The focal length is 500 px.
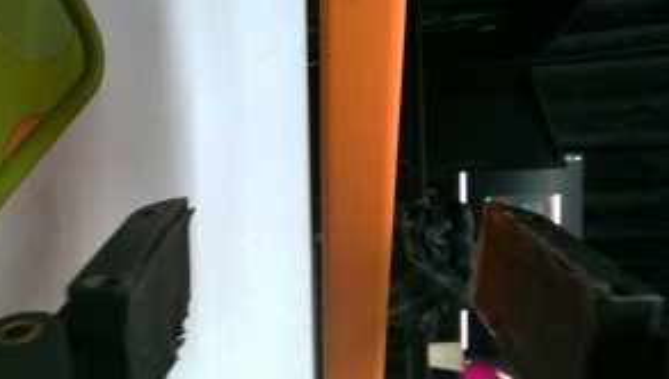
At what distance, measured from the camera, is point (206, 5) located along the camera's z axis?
9.21 inches

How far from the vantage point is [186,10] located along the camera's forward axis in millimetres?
212

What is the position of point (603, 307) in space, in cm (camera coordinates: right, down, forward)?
(3.6, 1.6, 7.0)

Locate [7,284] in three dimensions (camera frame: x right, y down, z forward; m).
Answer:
(-0.081, 0.023, 0.114)

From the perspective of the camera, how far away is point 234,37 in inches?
10.55

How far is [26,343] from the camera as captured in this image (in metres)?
0.057

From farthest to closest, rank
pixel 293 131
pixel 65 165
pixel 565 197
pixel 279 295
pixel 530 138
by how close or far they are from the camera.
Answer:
1. pixel 565 197
2. pixel 530 138
3. pixel 293 131
4. pixel 279 295
5. pixel 65 165

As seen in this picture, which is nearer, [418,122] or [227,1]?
[227,1]

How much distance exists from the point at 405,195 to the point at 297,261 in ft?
2.712

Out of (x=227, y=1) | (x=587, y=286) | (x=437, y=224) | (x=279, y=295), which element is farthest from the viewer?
(x=437, y=224)

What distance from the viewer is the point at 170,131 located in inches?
7.70

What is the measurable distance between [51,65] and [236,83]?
0.158 meters

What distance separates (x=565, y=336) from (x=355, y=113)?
0.047 meters

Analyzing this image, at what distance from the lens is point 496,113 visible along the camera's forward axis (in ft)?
5.086

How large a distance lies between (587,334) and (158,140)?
0.525ft

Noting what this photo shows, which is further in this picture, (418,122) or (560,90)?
(560,90)

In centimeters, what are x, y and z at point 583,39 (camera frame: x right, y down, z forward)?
(97.4, -59.0, 206.3)

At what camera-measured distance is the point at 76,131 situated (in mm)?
140

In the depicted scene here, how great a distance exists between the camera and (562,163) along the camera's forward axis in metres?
1.498

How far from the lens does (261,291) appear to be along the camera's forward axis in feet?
0.990

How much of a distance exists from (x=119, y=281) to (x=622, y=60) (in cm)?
236.8

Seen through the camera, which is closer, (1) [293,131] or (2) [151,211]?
(2) [151,211]

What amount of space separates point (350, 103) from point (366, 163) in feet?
0.035
